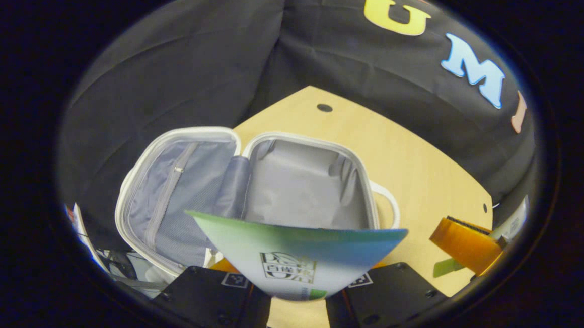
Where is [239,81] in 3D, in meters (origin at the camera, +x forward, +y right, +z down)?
(0.879, -0.345, -0.604)

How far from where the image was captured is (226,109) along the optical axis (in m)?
0.94

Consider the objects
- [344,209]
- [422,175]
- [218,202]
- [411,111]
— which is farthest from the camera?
[411,111]

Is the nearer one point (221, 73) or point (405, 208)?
point (405, 208)

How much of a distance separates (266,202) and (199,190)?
0.12 metres

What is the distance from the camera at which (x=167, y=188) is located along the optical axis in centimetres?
23.8

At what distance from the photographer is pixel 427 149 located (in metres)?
0.47

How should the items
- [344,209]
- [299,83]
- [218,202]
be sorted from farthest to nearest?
[299,83]
[344,209]
[218,202]

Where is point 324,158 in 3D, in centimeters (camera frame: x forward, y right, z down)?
(33.9, 7.1, -1.3)

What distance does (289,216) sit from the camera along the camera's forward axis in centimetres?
27.5

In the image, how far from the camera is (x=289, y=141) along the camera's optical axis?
33.2 cm

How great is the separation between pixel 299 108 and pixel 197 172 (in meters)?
0.44

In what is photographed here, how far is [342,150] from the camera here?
31.8 cm

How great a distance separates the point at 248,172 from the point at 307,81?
2.939 feet

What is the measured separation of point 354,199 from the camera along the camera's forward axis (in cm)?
27.9

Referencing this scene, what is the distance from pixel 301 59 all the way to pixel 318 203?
997 millimetres

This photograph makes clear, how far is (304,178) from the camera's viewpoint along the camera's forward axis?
0.33 m

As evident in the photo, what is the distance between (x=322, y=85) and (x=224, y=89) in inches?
23.41

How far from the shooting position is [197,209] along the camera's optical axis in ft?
0.73

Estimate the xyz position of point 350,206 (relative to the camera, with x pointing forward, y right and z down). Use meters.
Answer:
(0.282, 0.110, 0.092)

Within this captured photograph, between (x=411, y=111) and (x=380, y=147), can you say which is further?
(x=411, y=111)

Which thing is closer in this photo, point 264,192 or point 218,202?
point 218,202

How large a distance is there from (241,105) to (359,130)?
865 mm
